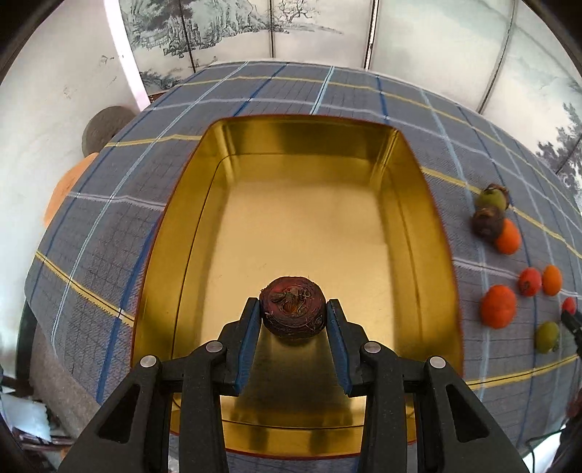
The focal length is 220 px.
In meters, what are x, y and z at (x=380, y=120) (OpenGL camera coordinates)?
(0.124, 0.176, -0.259)

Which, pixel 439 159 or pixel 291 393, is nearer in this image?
pixel 291 393

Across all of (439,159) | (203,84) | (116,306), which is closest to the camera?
(116,306)

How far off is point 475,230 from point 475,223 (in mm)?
10

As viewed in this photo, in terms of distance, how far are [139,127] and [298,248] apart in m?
0.35

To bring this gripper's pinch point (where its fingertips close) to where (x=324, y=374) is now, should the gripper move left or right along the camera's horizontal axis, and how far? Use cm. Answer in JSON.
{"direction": "right", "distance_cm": 2.1}

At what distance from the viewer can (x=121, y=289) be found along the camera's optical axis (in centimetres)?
15.1

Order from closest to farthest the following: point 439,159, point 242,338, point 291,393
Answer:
point 242,338 < point 291,393 < point 439,159

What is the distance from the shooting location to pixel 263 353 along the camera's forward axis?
13.3cm

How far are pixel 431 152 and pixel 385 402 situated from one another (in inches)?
11.50

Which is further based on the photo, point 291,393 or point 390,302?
point 390,302

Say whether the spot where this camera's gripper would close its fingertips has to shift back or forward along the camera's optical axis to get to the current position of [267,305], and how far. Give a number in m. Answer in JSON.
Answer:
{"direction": "back", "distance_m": 0.021}

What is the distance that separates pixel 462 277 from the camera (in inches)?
6.05

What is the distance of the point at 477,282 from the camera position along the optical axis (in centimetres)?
15.0

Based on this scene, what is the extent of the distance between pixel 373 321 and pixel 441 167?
21.0 cm

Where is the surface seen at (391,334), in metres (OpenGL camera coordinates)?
(0.069, -0.061, -0.136)

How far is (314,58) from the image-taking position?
2.261 feet

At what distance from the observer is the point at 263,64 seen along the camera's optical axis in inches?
15.27

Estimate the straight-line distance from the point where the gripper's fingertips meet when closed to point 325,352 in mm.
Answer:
41

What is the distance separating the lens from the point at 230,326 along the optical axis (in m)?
0.09

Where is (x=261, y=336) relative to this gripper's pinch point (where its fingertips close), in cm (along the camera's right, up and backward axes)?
(-2.0, -2.5, -0.8)

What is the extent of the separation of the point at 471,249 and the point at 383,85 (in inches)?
14.45

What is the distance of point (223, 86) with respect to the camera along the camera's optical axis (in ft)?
1.07

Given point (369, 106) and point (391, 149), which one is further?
point (369, 106)

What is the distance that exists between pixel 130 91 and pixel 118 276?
1.70 metres

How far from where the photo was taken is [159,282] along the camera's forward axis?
0.11m

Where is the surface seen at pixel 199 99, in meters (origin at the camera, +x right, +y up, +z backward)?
(-0.161, 0.256, -0.303)
